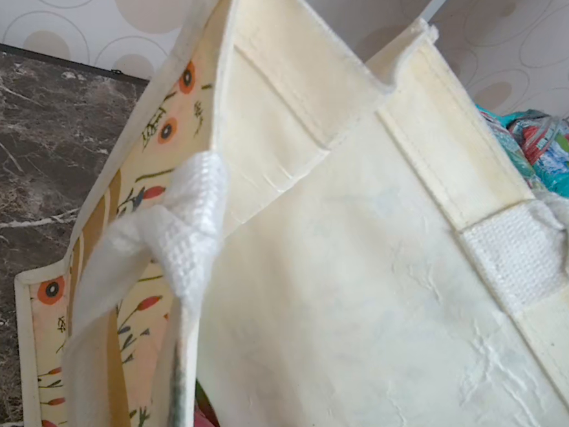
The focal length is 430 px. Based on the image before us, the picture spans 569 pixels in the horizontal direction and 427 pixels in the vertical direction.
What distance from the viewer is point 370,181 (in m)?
0.220

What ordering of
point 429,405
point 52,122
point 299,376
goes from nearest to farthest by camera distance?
point 429,405, point 299,376, point 52,122

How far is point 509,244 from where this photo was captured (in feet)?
0.699

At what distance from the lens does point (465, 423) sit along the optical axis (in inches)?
9.28

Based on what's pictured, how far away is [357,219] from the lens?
23.0 centimetres

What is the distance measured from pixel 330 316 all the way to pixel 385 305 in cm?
2.9

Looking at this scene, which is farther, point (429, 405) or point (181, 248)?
point (429, 405)

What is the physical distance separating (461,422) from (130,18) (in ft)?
1.593

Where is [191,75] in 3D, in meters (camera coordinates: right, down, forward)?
(-0.030, -0.041, 0.133)

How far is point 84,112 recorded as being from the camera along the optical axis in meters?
0.444

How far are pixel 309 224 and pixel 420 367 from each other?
0.084 metres

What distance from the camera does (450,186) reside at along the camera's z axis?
0.696 ft

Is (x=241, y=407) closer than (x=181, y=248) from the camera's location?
No

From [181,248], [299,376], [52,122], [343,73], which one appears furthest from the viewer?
[52,122]

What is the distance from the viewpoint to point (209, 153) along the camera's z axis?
106 mm

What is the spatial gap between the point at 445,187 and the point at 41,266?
0.993 ft

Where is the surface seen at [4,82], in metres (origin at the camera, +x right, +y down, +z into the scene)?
(-0.298, -0.132, 0.406)

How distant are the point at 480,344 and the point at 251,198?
123 mm

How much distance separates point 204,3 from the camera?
0.136m

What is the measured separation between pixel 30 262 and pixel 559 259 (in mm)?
343

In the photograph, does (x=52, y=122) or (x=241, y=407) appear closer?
(x=241, y=407)

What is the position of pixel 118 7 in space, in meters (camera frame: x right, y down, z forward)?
(-0.195, -0.228, 0.478)

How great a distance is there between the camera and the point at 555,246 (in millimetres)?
213
